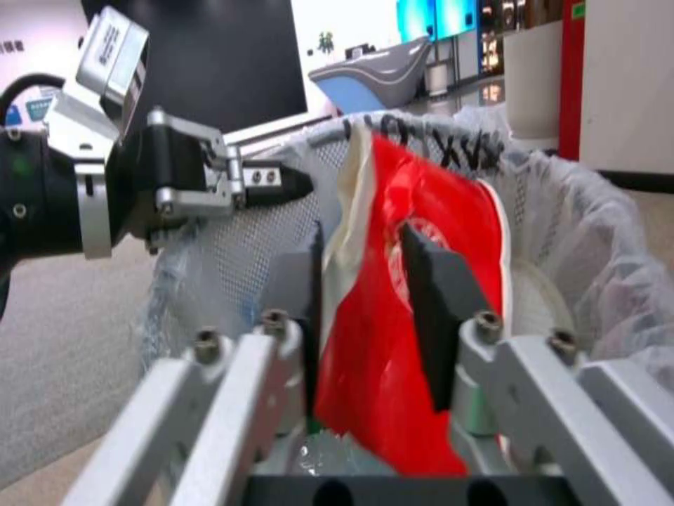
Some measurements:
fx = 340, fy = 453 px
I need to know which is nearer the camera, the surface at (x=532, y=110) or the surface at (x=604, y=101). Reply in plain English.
The surface at (x=604, y=101) is in front.
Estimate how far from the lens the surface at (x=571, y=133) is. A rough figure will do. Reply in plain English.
Approximately 141 centimeters.
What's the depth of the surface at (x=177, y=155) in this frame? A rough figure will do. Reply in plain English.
The camera is 19 centimeters from the surface at (x=177, y=155).
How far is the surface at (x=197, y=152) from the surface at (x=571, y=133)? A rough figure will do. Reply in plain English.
Close to 165 centimeters.
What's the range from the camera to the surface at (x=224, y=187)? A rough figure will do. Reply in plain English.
About 21 centimeters from the camera.
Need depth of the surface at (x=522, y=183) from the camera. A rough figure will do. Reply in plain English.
21 centimeters.
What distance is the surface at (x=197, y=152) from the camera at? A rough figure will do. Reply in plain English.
The depth is 21 centimeters.
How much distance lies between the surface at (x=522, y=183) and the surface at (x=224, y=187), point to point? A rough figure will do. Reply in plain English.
19 centimeters or so.
